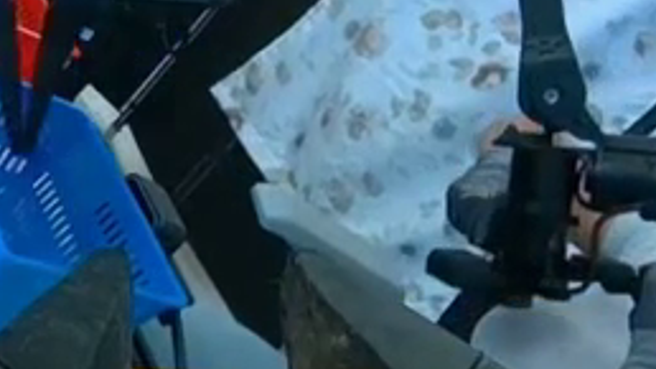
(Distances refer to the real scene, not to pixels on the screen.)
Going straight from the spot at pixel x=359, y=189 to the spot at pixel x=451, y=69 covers 0.39 m.
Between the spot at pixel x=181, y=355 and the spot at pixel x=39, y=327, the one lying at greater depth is the spot at pixel x=181, y=355.
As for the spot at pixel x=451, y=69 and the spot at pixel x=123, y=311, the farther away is the spot at pixel x=451, y=69.
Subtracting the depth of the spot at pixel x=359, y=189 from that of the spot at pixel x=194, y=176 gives 0.43 m.
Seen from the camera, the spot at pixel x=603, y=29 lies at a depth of 1.82 m.
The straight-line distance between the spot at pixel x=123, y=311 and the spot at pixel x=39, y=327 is 0.01 m.
